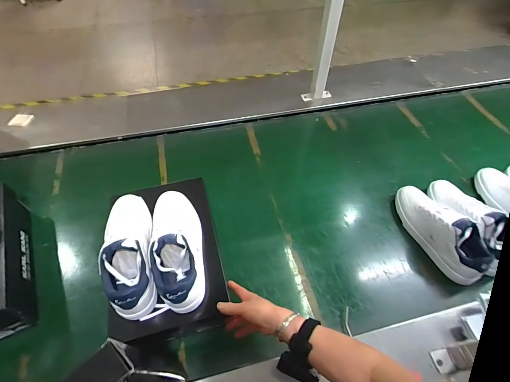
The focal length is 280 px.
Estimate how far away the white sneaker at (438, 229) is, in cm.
77.0
